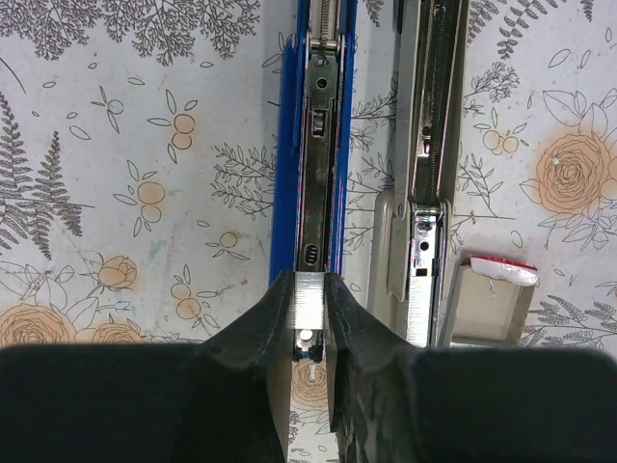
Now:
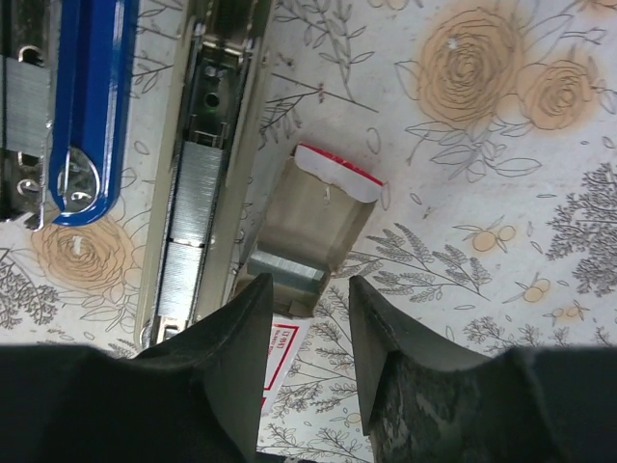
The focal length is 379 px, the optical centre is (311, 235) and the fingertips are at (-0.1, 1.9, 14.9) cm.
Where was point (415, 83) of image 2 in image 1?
[536, 193]
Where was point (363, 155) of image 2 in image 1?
[512, 251]
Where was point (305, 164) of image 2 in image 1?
[479, 270]
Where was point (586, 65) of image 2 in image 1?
out of view
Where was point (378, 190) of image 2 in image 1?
[534, 274]
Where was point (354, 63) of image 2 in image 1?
[491, 192]
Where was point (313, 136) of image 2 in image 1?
[473, 247]
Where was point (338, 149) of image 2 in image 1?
[493, 251]
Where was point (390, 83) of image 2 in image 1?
[519, 197]
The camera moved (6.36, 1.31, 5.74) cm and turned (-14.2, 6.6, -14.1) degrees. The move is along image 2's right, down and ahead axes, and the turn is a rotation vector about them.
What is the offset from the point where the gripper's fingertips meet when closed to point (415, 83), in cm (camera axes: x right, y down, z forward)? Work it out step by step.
In image 1: (536, 193)
Lens distortion: small
Corrected for the turn = (536, 193) rotated by (14.2, -6.6, 14.1) degrees = (503, 151)
Shift in x = 503 - 415 = 88 px
Pixels from centre = 503 - 311 = 192 px
Depth = (focal length × move right - pixels from centre × move ahead) / shift = (379 × 6.36 - 192 × 5.74) / 88 = (2410.44 - 1102.08) / 88 = 1308.36 / 88 = 14.9 cm
Right of the camera = (x - centre x) × depth / focal length = (415 - 311) × 14.9 / 379 = 4.1 cm
Down from the camera = (y - centre y) × depth / focal length = (83 - 235) × 14.9 / 379 = -6.0 cm
From the fingertips = (right, down, depth) - fingertips = (4.1, -6.0, 14.9) - (-0.1, 1.9, 14.9) = (4.2, -7.9, 0.0) cm
Between the fingers? no
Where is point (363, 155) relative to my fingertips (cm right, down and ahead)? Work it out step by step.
In image 1: (512, 251)
Lens distortion: small
Corrected for the turn = (512, 251) rotated by (14.2, -6.6, 14.1) degrees = (462, 200)
Shift in x = 462 - 363 = 99 px
Pixels from centre = 462 - 311 = 151 px
Depth = (focal length × move right - pixels from centre × move ahead) / shift = (379 × 6.36 - 151 × 5.74) / 99 = (2410.44 - 866.74) / 99 = 1543.7 / 99 = 15.6 cm
Right of the camera = (x - centre x) × depth / focal length = (363 - 311) × 15.6 / 379 = 2.1 cm
Down from the camera = (y - centre y) × depth / focal length = (155 - 235) × 15.6 / 379 = -3.3 cm
From the fingertips = (right, down, depth) - fingertips = (2.1, -3.3, 15.6) - (-0.1, 1.9, 14.9) = (2.2, -5.2, 0.7) cm
Between the fingers? no
